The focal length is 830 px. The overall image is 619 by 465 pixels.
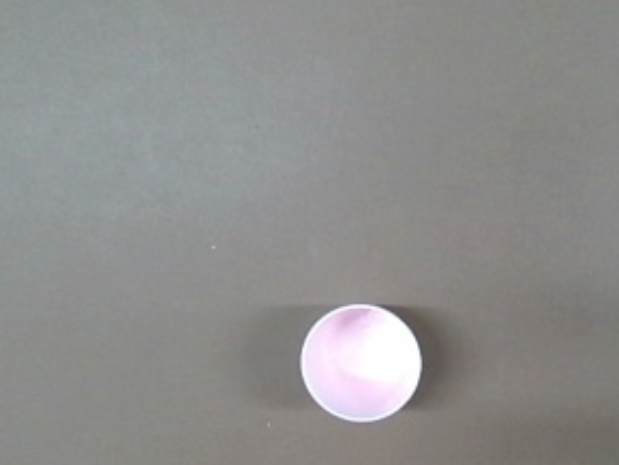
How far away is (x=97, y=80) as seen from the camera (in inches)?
24.72

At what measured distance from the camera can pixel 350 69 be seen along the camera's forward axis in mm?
607

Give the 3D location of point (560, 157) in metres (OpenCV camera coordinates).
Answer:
(0.179, -0.053, 0.591)

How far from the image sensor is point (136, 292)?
2.063 ft

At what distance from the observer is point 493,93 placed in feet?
1.953

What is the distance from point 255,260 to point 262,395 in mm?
101

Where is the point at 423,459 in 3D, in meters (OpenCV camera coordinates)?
(0.085, 0.171, 0.607)

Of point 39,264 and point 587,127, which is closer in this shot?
point 587,127

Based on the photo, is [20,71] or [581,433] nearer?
[581,433]

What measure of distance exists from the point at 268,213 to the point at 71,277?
0.507ft

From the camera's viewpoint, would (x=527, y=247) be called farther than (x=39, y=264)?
No

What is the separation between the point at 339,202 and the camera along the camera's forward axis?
610 millimetres

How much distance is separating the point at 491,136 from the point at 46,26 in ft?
1.067

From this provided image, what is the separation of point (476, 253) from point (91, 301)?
0.287 meters

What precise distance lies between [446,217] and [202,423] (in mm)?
239

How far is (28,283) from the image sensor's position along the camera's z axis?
63.8 centimetres

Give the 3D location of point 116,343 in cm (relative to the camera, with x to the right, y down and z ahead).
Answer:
(-14.3, 8.4, 63.1)

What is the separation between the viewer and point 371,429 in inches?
24.05

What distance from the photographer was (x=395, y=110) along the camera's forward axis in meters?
0.604

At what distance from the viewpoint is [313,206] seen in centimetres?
61.3

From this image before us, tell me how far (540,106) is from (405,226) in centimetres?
12.7
